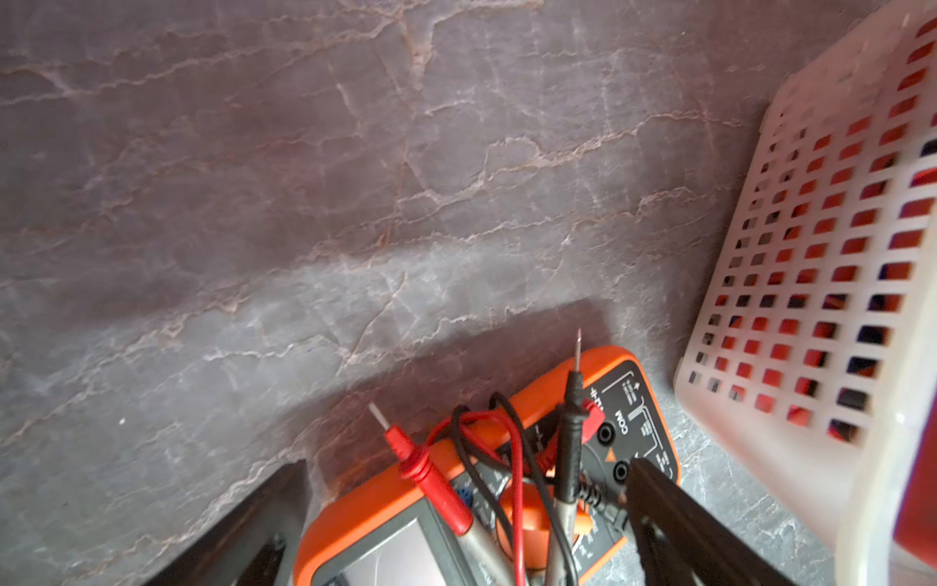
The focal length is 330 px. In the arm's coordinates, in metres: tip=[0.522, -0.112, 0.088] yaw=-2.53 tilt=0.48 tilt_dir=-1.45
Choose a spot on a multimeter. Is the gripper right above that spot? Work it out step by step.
Multimeter: at (378, 538)
Going straight down, the gripper lands at: (431, 391)
Error right in the image ≈ -0.024 m
Error up in the image ≈ -0.037 m
Image right, in the arm's axes = (cos(yaw), sin(yaw)) = (cos(-2.53), sin(-2.53)) = (-0.819, -0.574)
Image up, in the arm's axes = (-sin(yaw), cos(yaw)) = (0.574, -0.819)
Move = error right * image right + error up * image up = -0.024 * (-0.819, -0.574) + (-0.037) * (0.574, -0.819) = (-0.002, 0.044) m
New position = tip + move = (0.522, -0.112) + (-0.002, 0.044) = (0.520, -0.068) m
Length of the move = sqrt((-0.002)^2 + 0.044^2) = 0.044 m
Lined up (within 0.02 m)? 0.044 >= 0.02, so no
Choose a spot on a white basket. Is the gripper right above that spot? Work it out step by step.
White basket: at (746, 381)
Going straight down, the gripper lands at: (431, 391)
Error right in the image ≈ 0.133 m
Error up in the image ≈ 0.009 m
Image right, in the arm's axes = (cos(yaw), sin(yaw)) = (cos(-2.53), sin(-2.53)) = (-0.819, -0.574)
Image up, in the arm's axes = (-sin(yaw), cos(yaw)) = (0.574, -0.819)
Move = error right * image right + error up * image up = 0.133 * (-0.819, -0.574) + 0.009 * (0.574, -0.819) = (-0.104, -0.084) m
New position = tip + move = (0.522, -0.112) + (-0.104, -0.084) = (0.418, -0.196) m
Length of the move = sqrt((-0.104)^2 + (-0.084)^2) = 0.134 m
Lined up (within 0.02 m)? 0.134 >= 0.02, so no
